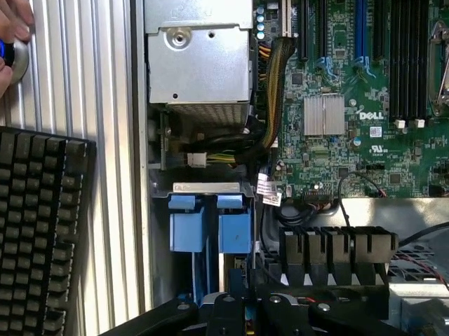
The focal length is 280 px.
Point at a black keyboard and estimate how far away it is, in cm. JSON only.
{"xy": [45, 168], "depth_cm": 31.6}
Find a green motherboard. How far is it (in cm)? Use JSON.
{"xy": [404, 157], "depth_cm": 30.4}
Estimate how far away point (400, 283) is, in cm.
23.7
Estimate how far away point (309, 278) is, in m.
0.239
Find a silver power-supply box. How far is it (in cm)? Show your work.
Pixel: (198, 38)
Edges: (149, 63), (250, 63)
Size in pixels = 250 − 149 = 101 px
Actual size ≈ 6.2 cm
Depth = focal length × actual size ÷ size in pixels = 280 × 6.2 ÷ 101 = 17.2 cm
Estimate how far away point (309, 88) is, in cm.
30.5
